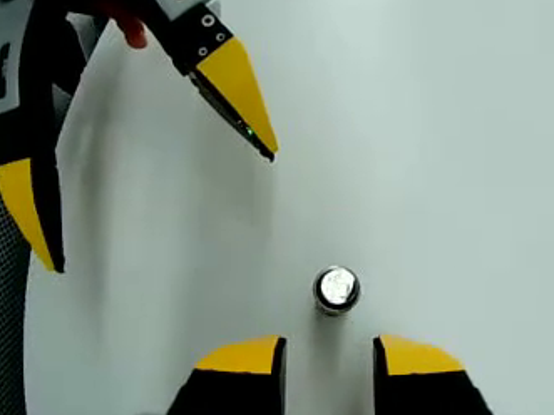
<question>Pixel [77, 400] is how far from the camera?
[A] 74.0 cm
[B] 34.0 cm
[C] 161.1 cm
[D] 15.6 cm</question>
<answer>[D] 15.6 cm</answer>
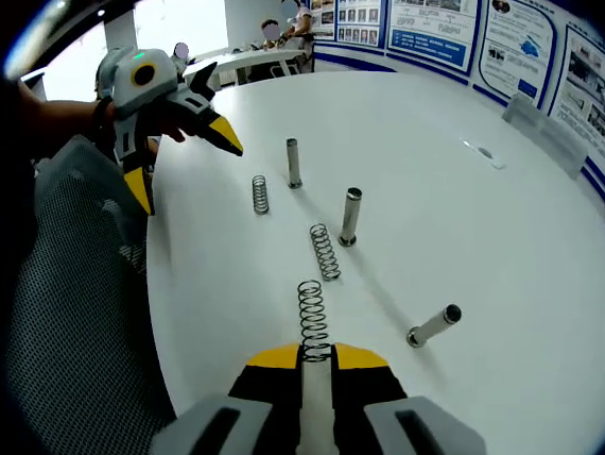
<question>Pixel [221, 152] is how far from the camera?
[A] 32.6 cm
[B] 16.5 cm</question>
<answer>[A] 32.6 cm</answer>
